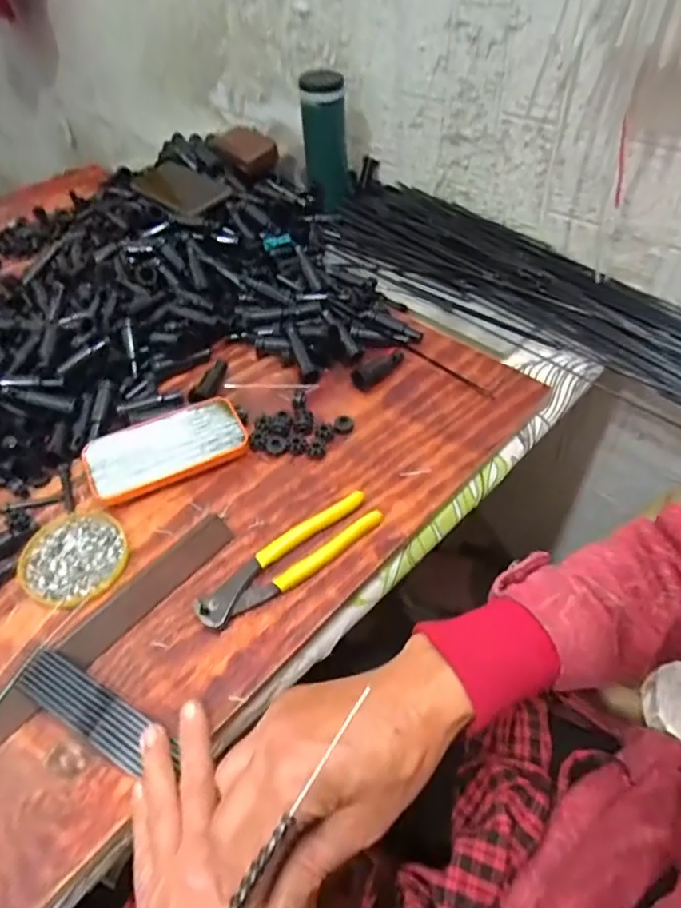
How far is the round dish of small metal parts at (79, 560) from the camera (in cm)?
47.2
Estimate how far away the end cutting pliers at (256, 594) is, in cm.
46.0
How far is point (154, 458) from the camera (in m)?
0.521
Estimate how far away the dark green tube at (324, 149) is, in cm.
78.1
